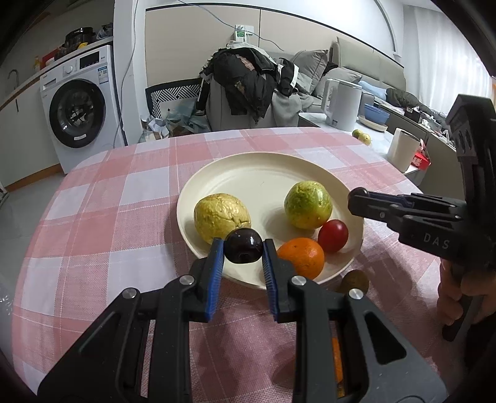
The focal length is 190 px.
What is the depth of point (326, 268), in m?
0.174
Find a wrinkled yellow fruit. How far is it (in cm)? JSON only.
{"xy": [221, 217], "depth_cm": 17.8}
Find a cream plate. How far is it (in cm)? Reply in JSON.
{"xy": [263, 167], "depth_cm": 31.9}
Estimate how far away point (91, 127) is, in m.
1.092
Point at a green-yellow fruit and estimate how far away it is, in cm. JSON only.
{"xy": [308, 205], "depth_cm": 19.7}
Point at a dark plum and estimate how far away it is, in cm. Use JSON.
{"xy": [243, 250], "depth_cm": 11.4}
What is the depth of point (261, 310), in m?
0.155
